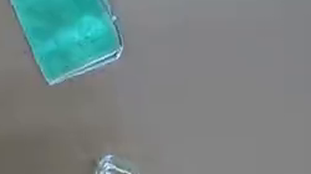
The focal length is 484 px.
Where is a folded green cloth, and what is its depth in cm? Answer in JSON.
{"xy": [62, 21], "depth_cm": 62.5}
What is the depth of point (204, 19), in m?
0.630
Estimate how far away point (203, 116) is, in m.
0.640
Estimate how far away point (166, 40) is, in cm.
63.4
